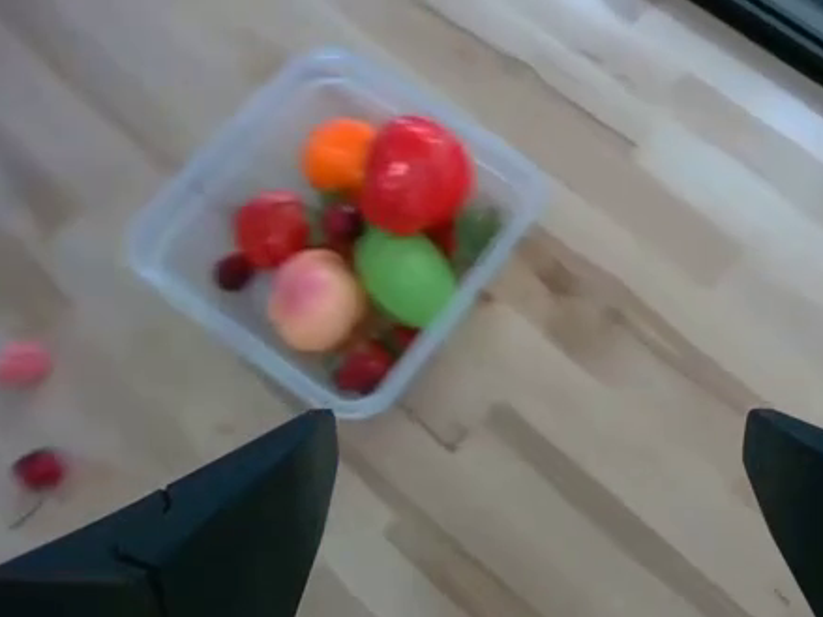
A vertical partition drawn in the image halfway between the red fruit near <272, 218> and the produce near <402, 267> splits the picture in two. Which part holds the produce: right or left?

right

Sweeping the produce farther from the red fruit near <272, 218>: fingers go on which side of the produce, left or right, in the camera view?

left

